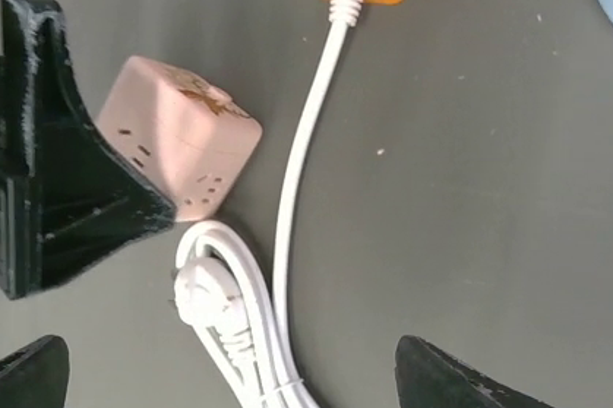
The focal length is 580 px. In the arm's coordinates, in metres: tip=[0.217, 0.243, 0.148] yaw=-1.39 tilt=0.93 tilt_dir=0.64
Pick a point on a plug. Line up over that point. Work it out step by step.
Plug: pixel (176, 127)
Spot straight below the gripper: (383, 297)
Offset right in the picture ≈ -0.077 m
Offset up in the picture ≈ 0.075 m
Picture right, in the arm's axes = (cos(yaw), sin(yaw)) = (cos(-1.39), sin(-1.39)) = (0.180, -0.984)
Picture up, in the arm's axes = (-sin(yaw), cos(yaw)) = (0.984, 0.180)
Move = offset right × picture right + offset up × picture up = -0.077 × (0.180, -0.984) + 0.075 × (0.984, 0.180) = (0.060, 0.089) m
New position = tip + move = (0.217, 0.243) + (0.060, 0.089) = (0.277, 0.332) m
Distance to move = √(0.060² + 0.089²) = 0.107 m
Lined up already (within 0.02 m)? 0.107 ≥ 0.02, so no
